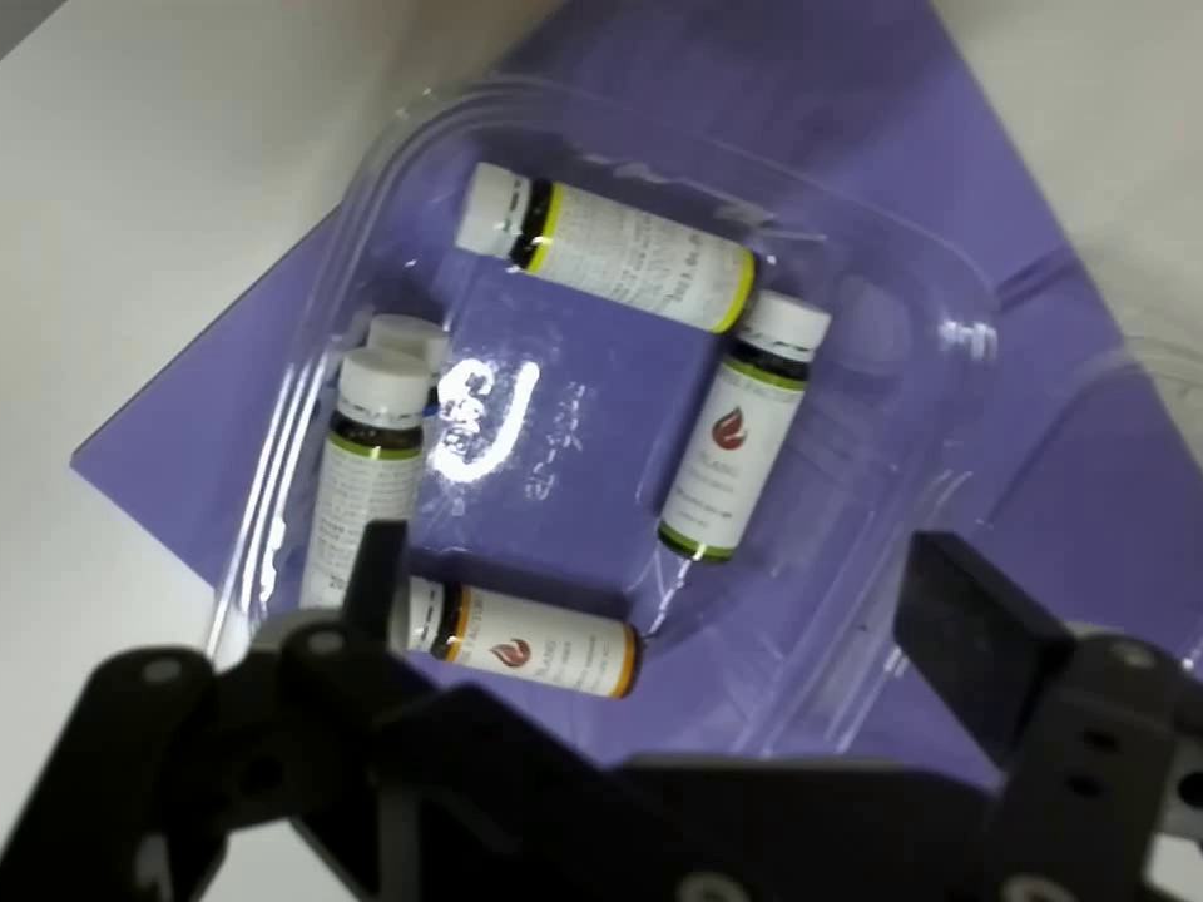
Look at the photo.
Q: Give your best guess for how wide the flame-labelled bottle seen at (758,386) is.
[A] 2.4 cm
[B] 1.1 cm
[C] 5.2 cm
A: A
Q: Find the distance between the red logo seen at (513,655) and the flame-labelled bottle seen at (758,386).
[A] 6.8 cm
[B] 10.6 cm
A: B
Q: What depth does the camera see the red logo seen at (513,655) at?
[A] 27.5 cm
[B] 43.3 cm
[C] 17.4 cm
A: A
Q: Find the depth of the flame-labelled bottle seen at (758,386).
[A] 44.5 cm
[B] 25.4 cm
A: B
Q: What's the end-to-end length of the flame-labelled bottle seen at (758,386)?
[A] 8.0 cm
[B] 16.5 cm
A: A
